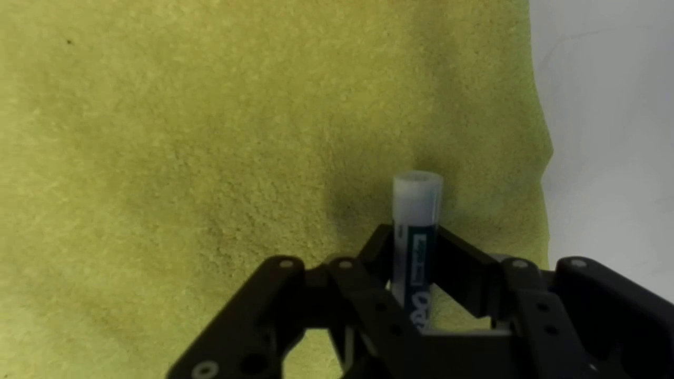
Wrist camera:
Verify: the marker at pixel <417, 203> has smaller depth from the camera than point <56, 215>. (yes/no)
yes
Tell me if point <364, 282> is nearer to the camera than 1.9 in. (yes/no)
no
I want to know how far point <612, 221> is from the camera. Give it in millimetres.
202 mm
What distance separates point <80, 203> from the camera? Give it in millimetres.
172 mm
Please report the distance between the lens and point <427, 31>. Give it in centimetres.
16.2 cm
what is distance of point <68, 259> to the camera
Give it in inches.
7.1 in
